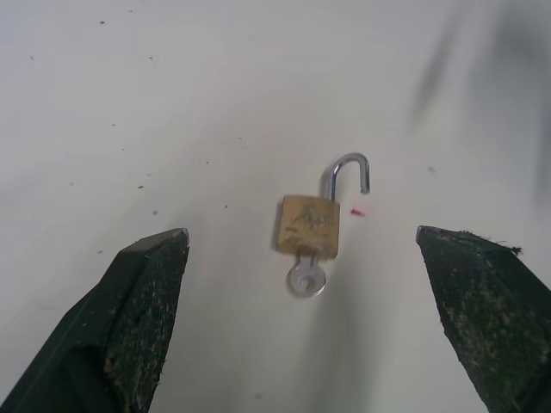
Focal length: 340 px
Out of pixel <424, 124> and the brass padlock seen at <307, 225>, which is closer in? brass padlock seen at <307, 225>
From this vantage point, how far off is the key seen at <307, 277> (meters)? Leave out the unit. 0.132
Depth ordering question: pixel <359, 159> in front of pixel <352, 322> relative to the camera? no
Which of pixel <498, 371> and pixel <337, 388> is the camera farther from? pixel <337, 388>
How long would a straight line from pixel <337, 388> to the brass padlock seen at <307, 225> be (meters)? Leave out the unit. 0.059
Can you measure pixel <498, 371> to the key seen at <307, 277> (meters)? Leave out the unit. 0.072
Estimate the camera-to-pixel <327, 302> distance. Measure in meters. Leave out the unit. 0.129
